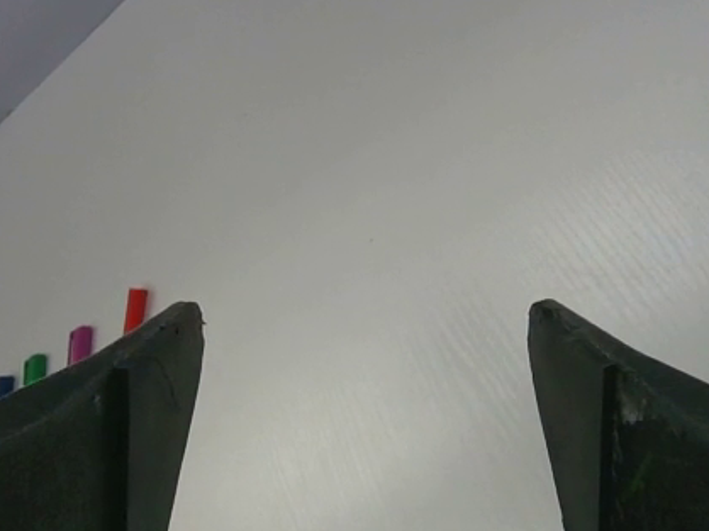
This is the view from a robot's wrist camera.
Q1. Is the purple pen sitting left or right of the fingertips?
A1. Left

